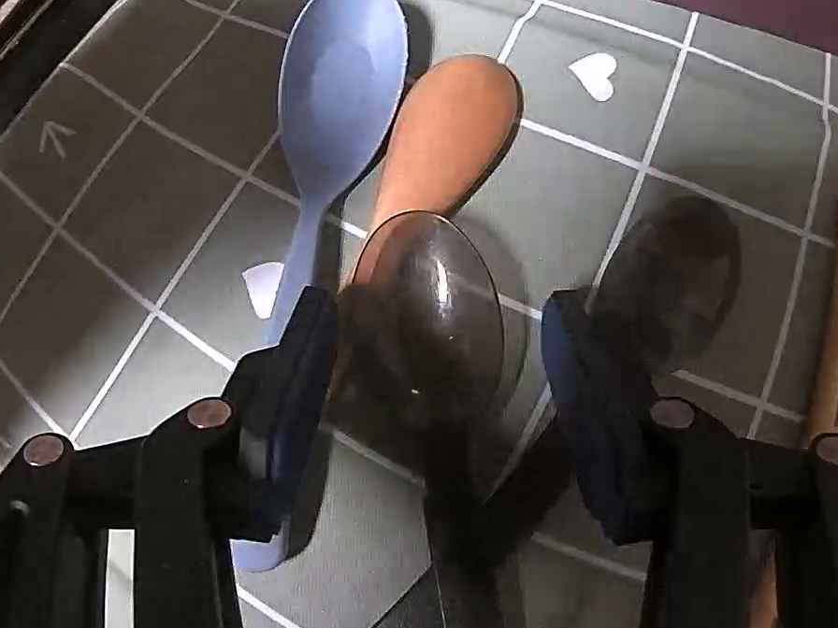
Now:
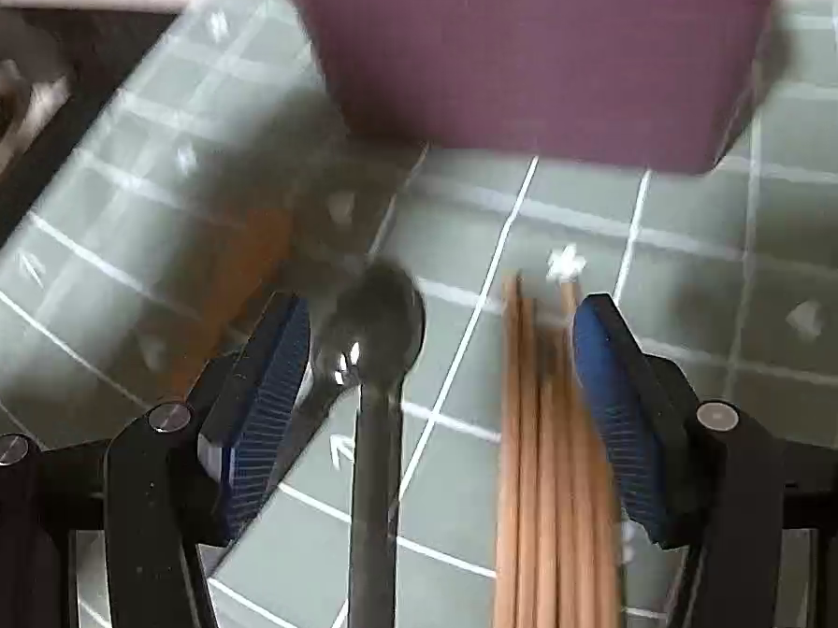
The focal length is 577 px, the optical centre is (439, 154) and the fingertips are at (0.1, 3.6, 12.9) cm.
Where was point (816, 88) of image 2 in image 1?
out of view
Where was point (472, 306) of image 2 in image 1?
[798, 235]
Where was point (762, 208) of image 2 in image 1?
out of view
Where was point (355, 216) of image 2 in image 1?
[619, 89]
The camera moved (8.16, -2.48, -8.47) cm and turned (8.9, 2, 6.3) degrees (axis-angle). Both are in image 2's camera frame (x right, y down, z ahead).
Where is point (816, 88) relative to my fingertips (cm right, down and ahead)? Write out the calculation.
In image 1: out of view, so can't triangulate
Estimated depth: about 24.4 cm
Right of the camera: about 19.0 cm
Down from the camera: about -3.4 cm
From the fingertips = (right, down, depth) - fingertips = (19.0, -3.4, 24.4) - (0.1, 3.6, 12.9) = (18.9, -7.0, 11.5) cm
Between the fingers? no
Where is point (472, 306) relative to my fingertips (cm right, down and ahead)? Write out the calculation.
In image 1: (798, 235)
Lens distortion: too large to triangulate
Estimated depth: about 21.3 cm
Right of the camera: about 1.3 cm
Down from the camera: about 5.8 cm
From the fingertips = (right, down, depth) - fingertips = (1.3, 5.8, 21.3) - (0.1, 3.6, 12.9) = (1.2, 2.2, 8.4) cm
Between the fingers? no
